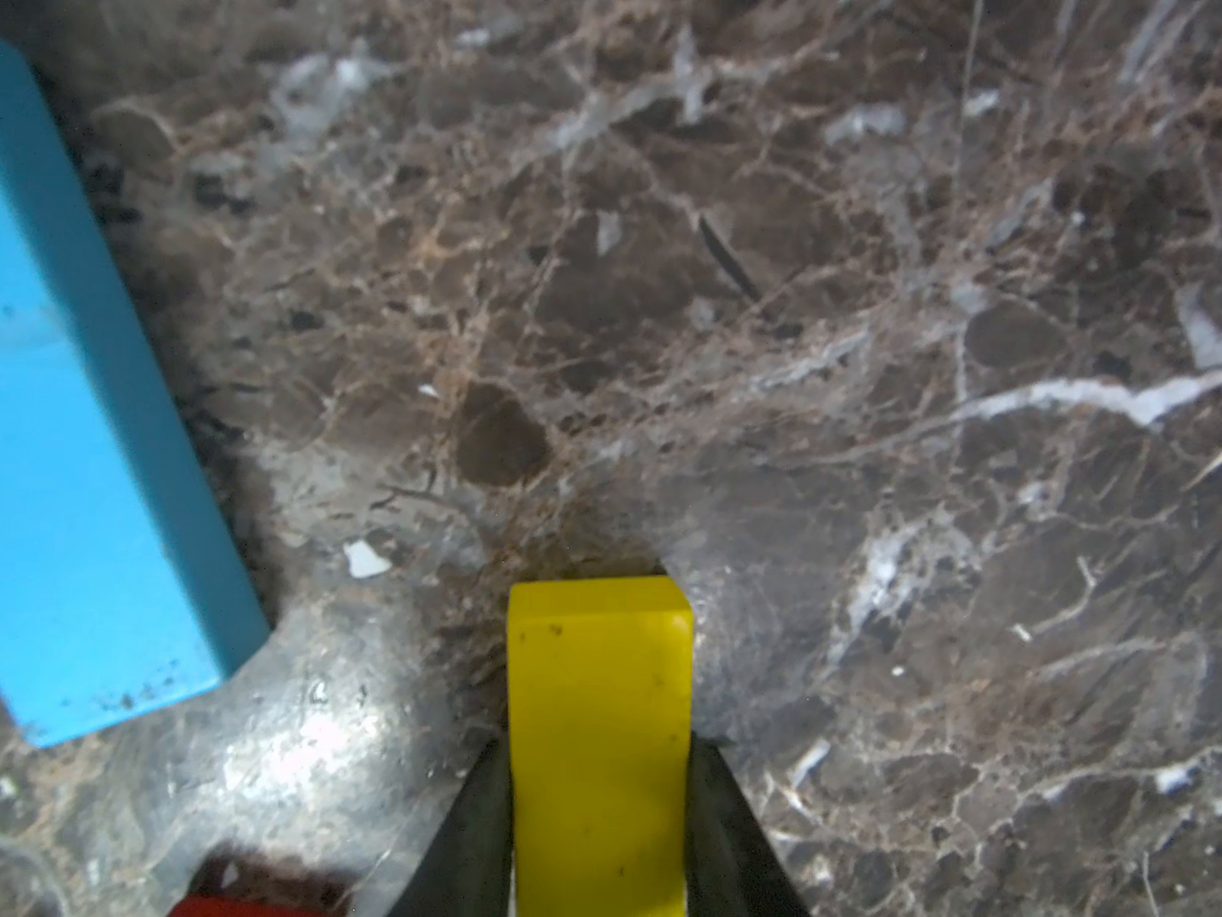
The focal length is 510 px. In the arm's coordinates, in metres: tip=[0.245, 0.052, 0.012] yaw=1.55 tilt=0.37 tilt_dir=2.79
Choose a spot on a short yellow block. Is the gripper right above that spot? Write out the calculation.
Short yellow block: at (599, 674)
Spot straight below the gripper: (597, 764)
Offset right in the image ≈ -0.001 m
Offset up in the image ≈ 0.022 m
Image right, in the arm's axes = (cos(yaw), sin(yaw)) = (cos(1.55), sin(1.55)) = (0.021, 1.000)
Image up, in the arm's axes = (-sin(yaw), cos(yaw)) = (-1.000, 0.021)
Move = offset right × image right + offset up × image up = -0.001 × (0.021, 1.000) + 0.022 × (-1.000, 0.021) = (-0.022, -0.001) m
New position = tip + move = (0.245, 0.052) + (-0.022, -0.001) = (0.223, 0.051) m
Length of the move = √((-0.022)² + (-0.001)²) = 0.022 m
Lined up (within 0.02 m)? 0.022 ≥ 0.02, so no
